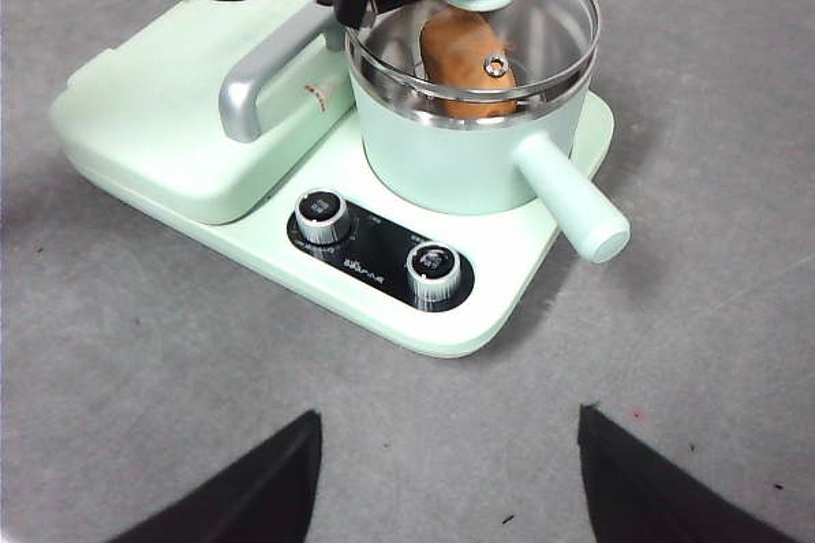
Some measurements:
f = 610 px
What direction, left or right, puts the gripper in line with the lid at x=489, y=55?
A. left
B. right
B

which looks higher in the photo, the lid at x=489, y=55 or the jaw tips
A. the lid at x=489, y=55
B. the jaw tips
A

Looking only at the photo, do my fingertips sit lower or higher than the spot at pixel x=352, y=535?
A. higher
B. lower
A

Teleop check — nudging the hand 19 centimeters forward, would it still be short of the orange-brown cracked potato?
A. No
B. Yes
B

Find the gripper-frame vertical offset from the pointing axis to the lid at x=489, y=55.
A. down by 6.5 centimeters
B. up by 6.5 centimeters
B

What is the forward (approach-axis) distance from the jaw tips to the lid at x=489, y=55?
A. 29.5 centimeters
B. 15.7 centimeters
A

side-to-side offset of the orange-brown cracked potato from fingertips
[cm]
right by 0.5 centimeters

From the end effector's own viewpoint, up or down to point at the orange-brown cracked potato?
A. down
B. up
B

